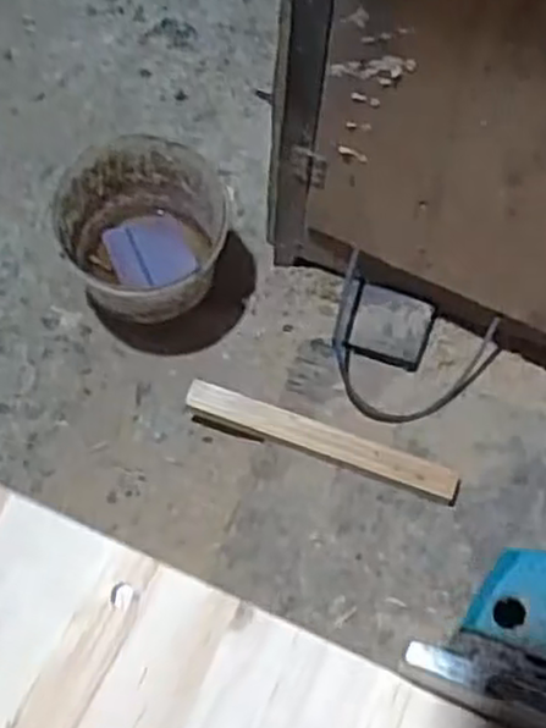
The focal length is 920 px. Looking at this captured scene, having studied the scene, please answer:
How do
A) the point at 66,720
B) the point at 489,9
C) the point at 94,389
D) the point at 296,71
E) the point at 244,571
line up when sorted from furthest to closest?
1. the point at 94,389
2. the point at 244,571
3. the point at 296,71
4. the point at 489,9
5. the point at 66,720

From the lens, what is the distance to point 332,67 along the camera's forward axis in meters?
0.882

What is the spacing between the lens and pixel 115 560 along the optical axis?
0.268 meters

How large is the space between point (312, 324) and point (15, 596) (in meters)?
0.981

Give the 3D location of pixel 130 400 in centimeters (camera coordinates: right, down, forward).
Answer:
(-18.7, 4.8, 120.2)

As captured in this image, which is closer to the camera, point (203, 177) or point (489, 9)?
point (489, 9)

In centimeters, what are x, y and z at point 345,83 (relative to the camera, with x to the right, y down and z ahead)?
(6.9, -26.8, 89.1)

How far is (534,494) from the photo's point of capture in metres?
1.131

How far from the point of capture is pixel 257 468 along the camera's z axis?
115.1 cm

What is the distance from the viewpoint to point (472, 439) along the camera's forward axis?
45.57 inches

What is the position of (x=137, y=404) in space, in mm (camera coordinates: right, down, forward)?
(-177, 54, 1198)

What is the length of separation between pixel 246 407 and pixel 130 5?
2.278ft

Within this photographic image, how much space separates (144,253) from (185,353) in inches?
5.67

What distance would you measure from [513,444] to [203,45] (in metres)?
0.749

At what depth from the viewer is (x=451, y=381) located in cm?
118.0

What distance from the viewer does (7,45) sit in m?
1.394

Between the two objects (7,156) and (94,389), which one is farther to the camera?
(7,156)

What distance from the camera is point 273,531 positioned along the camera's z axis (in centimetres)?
110.9

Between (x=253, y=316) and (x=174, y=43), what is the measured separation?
45.7 centimetres

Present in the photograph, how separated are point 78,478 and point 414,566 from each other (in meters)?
0.432

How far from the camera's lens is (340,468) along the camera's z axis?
1.127 m

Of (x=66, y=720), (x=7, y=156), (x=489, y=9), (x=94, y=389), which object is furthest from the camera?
(x=7, y=156)

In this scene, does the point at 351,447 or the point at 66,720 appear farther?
the point at 351,447
